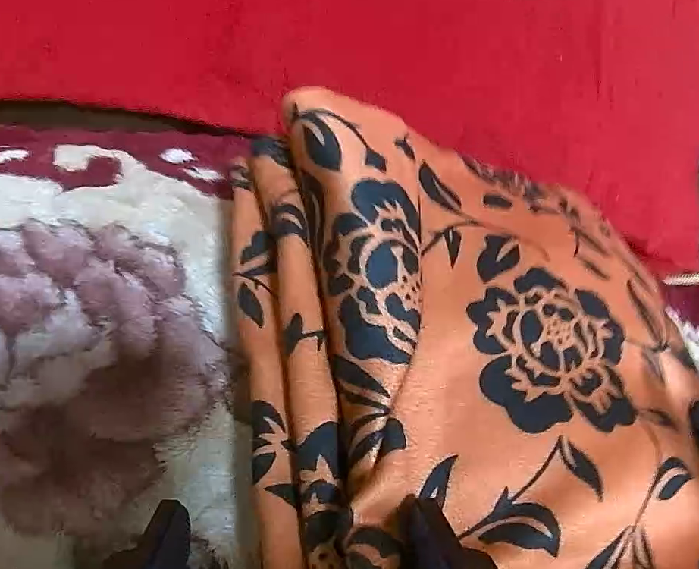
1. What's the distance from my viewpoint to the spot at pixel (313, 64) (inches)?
12.1 inches.
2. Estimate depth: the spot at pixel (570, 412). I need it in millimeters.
148 millimeters.
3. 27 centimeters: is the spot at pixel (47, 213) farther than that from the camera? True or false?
False.
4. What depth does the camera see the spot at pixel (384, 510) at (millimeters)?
104 millimeters.
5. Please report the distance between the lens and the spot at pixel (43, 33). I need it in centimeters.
22.5 centimeters.
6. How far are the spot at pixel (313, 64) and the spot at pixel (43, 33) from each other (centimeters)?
18.4 centimeters.
